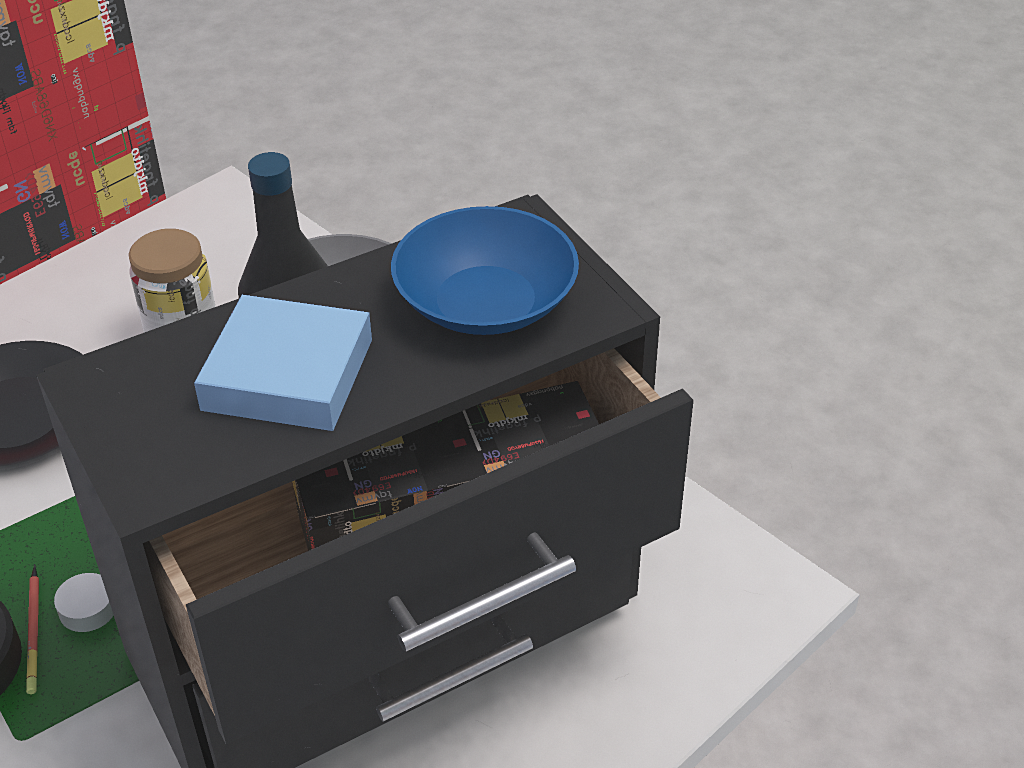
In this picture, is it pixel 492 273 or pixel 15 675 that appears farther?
pixel 15 675

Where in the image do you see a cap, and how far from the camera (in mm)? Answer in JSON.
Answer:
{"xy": [83, 603], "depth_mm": 1128}

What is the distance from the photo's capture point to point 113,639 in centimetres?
112.5

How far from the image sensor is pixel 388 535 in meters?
0.839

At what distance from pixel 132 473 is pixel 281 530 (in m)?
0.167

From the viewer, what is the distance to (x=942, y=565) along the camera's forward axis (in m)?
2.209

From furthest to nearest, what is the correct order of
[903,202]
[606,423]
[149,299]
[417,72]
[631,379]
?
[417,72], [903,202], [149,299], [631,379], [606,423]

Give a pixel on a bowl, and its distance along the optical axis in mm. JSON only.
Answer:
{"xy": [484, 269], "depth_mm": 980}

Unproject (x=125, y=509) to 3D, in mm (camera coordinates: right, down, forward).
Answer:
(-220, 71, 833)

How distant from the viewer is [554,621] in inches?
42.85

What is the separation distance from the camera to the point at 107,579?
101.0cm

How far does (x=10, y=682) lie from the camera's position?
1091 mm

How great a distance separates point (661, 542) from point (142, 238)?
1.734ft

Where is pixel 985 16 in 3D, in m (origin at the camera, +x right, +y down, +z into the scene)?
(1.089, -0.845, 3.367)

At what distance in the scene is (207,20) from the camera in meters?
3.383

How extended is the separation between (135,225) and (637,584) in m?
0.683

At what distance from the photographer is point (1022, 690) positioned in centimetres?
204.7

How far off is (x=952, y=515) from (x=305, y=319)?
1.610m

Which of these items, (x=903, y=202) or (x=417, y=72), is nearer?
(x=903, y=202)
